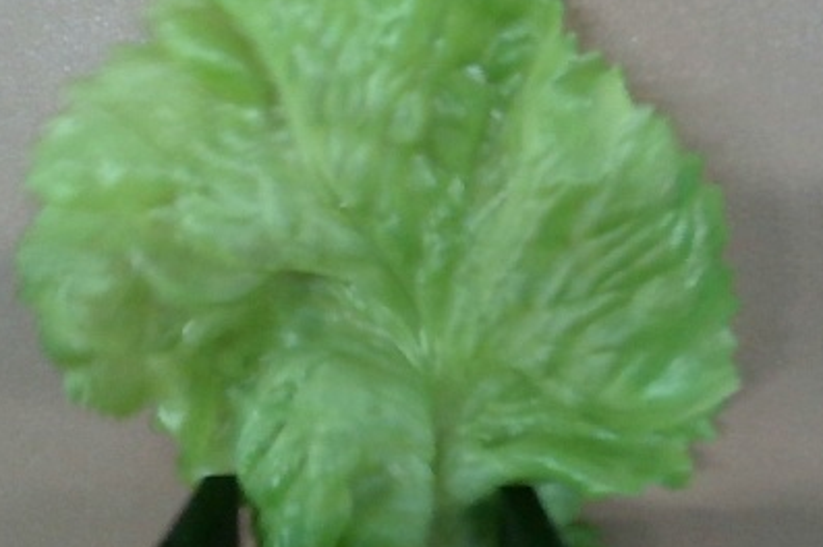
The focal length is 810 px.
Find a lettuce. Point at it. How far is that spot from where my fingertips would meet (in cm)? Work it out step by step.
Where the fingertips would meet: pixel (375, 521), depth ≈ 16.4 cm
Lettuce: pixel (370, 231), depth ≈ 13.3 cm
Ahead = object depth − fingertip depth = 13.3 − 16.4 = -3.1 cm
Right of the fingertips ≈ 0.1 cm
Down from the fingertips ≈ -5.9 cm
Distance = √(ahead² + right² + down²) = √((-3.1)² + 0.1² + (-5.9)²) = 6.7 cm
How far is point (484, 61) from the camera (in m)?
0.132
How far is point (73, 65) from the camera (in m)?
0.164
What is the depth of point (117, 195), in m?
0.137
